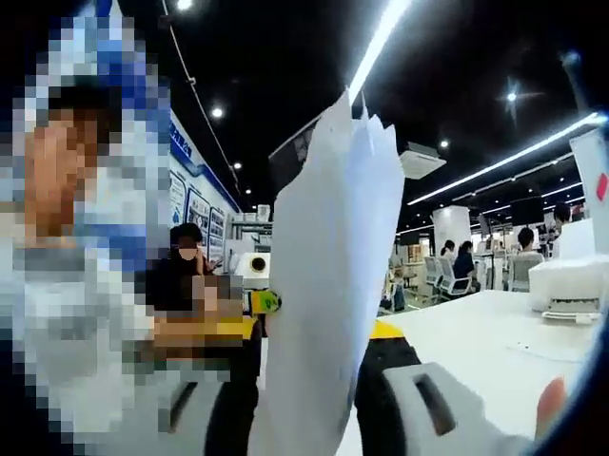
### Could you check which is nearer to the camera, point column 190, row 150 or point column 175, row 142?
point column 175, row 142

### How distant is point column 190, row 150 from point column 267, row 238 (m)? No need to be exact.
2.9 m

### how far away is point column 307, row 141 from the camera in this shot
Use m. No need to be exact.
0.9 m

### How far is point column 175, row 142 to point column 297, row 151 (m)? No need to be exact.
2.0 m

